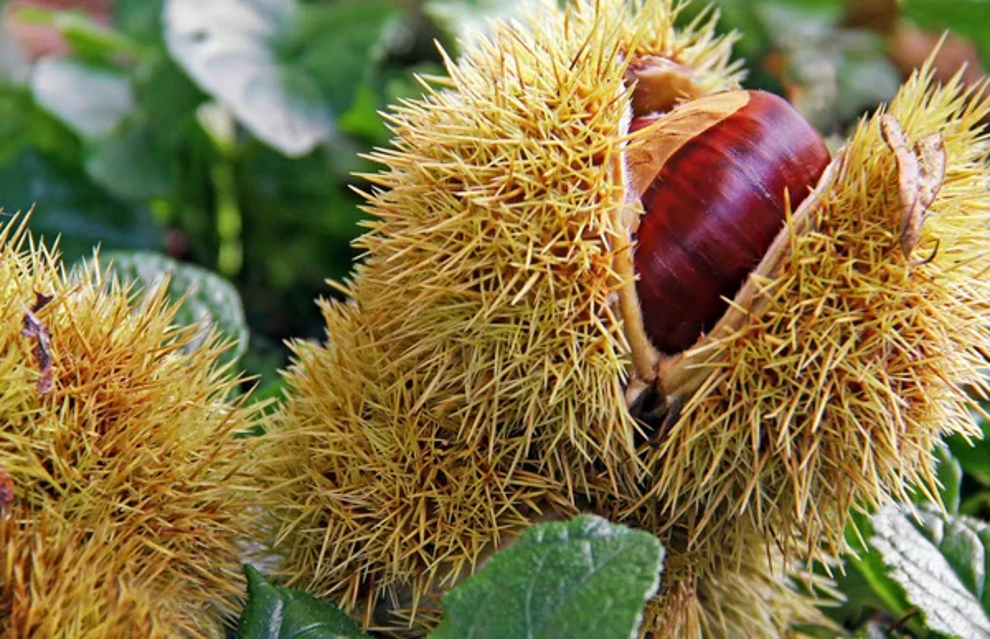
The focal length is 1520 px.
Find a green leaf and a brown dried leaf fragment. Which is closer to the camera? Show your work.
Green leaf: pixel (195, 291), depth ≈ 19.8 cm
Brown dried leaf fragment: pixel (914, 177), depth ≈ 13.7 cm
Compare the depths: 13.7 < 19.8
Closer to the camera: brown dried leaf fragment
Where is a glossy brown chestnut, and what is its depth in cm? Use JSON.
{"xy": [715, 203], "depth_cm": 14.5}
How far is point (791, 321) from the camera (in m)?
0.139
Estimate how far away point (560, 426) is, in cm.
14.5
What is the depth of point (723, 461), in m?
0.145
